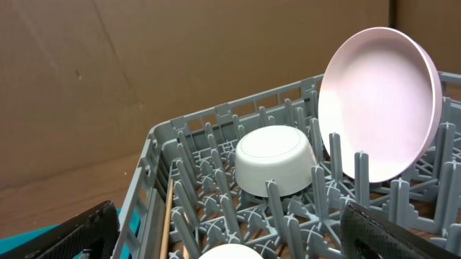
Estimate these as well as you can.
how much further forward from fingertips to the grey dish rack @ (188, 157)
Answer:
Close to 32.5 cm.
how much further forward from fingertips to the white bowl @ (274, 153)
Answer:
Close to 17.5 cm.
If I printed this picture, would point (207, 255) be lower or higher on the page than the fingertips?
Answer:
Point (207, 255) is lower in the picture.
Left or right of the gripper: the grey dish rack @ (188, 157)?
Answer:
Easy: left.
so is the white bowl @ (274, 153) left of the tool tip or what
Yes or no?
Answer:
no
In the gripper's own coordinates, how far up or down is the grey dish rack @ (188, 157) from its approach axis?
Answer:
You'd move 17.2 cm down.
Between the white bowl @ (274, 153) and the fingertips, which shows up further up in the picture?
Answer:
The white bowl @ (274, 153) is further up in the picture.
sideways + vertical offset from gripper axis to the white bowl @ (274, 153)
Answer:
Go 5.5 cm right and 7.5 cm down.
